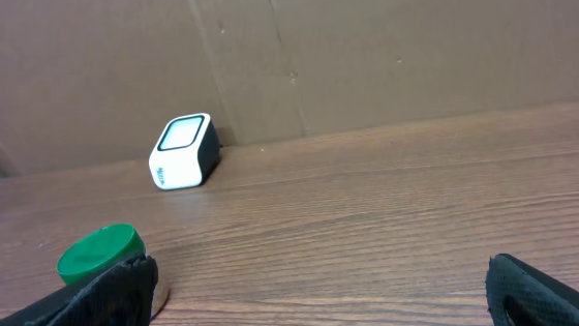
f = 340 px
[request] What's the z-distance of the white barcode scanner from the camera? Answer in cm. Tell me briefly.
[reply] Roughly 54.2 cm from the viewpoint.
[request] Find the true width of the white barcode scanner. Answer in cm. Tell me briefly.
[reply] Around 11.8 cm across.
